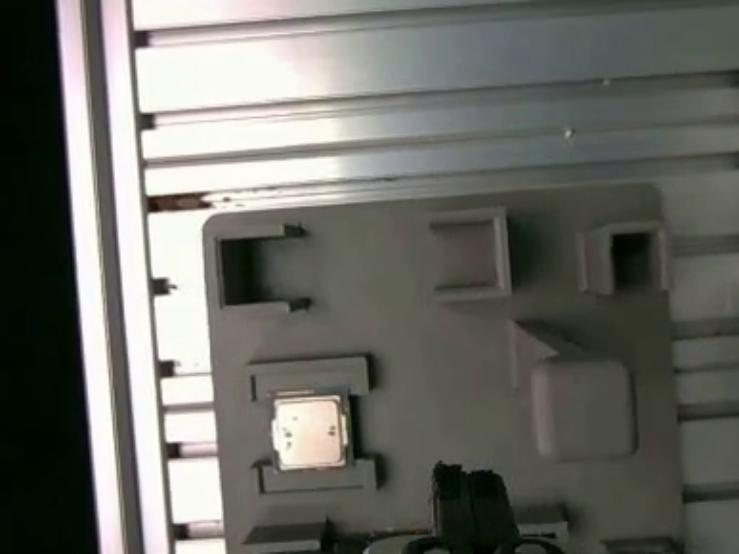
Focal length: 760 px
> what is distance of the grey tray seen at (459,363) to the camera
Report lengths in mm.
357 millimetres
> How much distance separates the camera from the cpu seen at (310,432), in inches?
13.6 inches
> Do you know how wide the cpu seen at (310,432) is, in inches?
1.4 inches
